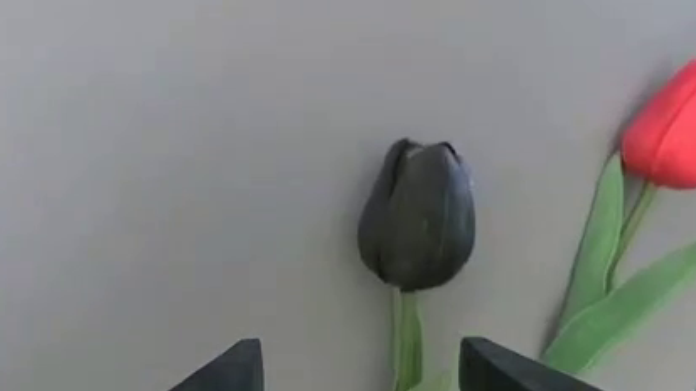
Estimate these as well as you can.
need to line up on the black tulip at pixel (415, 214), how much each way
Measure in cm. Roughly 1.9 cm to the right and 2.0 cm up.
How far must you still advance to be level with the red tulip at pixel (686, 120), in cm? Close to 9.4 cm.
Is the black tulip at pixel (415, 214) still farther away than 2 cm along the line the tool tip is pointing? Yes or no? yes
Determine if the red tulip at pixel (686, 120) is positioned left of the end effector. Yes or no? no
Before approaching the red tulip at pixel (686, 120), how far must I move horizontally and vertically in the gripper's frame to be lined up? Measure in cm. The alignment correction needed for the red tulip at pixel (686, 120) in the end effector's frame is 11.8 cm to the right and 4.1 cm up.
